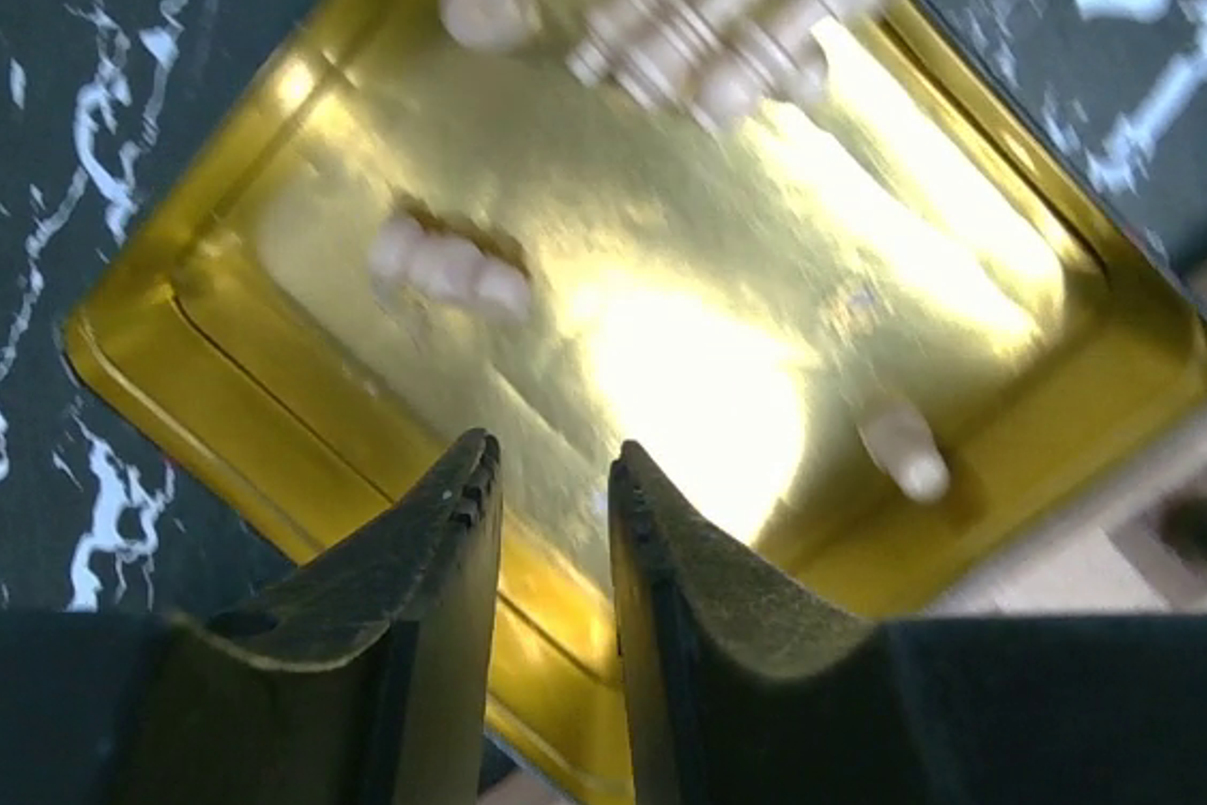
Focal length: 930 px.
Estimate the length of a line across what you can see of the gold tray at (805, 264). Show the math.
Real span ≈ 17.8 cm
Edge pixels: (308, 24), (950, 581)
Apparent span = √((950 − 308)² + (581 − 24)²) = 850 px
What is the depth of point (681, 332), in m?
0.227
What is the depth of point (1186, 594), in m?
0.212
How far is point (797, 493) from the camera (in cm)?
23.6
